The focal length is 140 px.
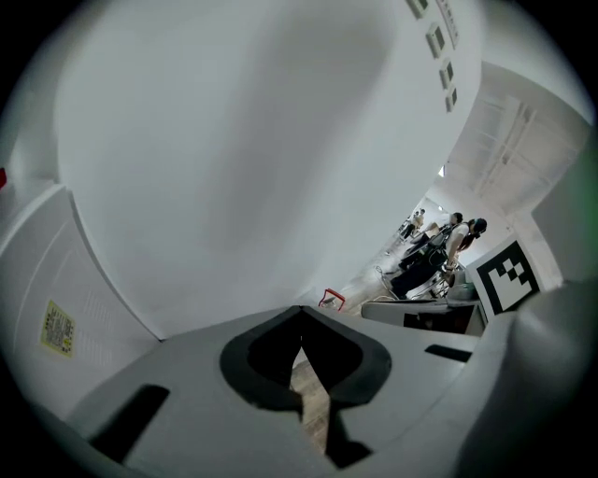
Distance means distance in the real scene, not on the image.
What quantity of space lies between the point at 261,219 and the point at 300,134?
0.176m

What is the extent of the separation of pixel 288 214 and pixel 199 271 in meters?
0.253

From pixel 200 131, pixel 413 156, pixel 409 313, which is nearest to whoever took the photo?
pixel 409 313

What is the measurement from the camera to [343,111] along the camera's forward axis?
0.195 metres

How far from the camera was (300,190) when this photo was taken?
0.923ft

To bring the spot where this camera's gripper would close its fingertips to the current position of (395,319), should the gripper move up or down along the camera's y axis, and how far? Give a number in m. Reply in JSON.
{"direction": "down", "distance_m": 0.031}

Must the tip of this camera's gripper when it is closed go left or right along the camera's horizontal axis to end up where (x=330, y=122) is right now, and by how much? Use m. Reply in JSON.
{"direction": "right", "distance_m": 0.047}

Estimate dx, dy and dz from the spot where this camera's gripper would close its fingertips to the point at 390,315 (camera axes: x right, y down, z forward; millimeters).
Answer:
(90, 28, 15)

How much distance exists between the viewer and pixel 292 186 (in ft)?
0.873

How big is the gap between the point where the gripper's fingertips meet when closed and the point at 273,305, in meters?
0.633

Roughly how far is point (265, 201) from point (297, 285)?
45.0cm

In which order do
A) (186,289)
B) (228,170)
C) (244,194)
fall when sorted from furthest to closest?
(186,289), (244,194), (228,170)

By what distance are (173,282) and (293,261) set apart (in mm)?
347

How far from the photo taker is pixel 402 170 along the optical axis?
38.9 centimetres

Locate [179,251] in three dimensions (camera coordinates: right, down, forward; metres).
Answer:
(-0.241, 0.026, 0.237)

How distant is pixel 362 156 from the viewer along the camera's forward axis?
28.4 centimetres

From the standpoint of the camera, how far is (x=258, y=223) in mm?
288

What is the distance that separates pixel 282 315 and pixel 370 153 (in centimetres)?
37.4

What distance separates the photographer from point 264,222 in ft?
0.967

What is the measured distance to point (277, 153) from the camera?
209mm

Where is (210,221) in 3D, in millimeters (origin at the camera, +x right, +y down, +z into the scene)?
(-161, -32, 234)

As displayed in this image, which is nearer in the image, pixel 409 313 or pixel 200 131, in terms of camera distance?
pixel 409 313

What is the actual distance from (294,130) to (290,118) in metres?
0.021

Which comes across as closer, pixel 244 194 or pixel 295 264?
pixel 244 194

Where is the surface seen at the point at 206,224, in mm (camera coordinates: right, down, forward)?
(-170, -27, 232)

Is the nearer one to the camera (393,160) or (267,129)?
(267,129)

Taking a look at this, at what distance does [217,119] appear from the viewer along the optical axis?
13.7 cm
